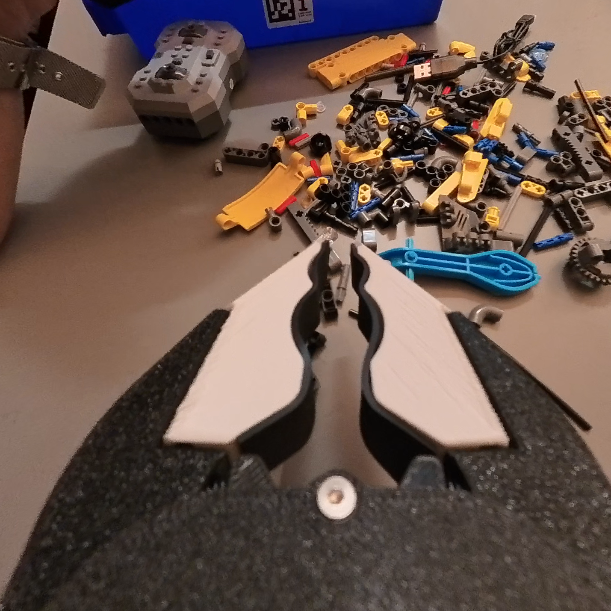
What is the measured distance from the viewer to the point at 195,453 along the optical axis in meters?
0.067

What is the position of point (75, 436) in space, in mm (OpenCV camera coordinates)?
(-108, 62, 185)

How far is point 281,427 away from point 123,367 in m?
0.154

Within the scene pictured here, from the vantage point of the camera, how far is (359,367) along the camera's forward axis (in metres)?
0.181

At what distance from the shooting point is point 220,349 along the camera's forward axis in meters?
0.087

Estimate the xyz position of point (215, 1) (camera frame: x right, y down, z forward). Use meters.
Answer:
(-0.068, -0.235, 0.258)

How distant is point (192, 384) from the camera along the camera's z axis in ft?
0.260

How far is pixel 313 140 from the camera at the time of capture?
0.773ft

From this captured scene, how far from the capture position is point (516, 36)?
252 millimetres

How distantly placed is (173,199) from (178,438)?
204 millimetres

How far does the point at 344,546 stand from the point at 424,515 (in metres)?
0.012

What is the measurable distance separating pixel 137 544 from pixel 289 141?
9.69 inches

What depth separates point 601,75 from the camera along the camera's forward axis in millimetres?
243

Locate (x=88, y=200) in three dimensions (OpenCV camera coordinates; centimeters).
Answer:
(-14.3, -7.2, 24.5)

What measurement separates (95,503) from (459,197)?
21.8 centimetres

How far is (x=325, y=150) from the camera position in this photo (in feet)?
0.769

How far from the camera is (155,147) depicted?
25.9cm

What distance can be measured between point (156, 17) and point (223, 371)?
1.031 feet
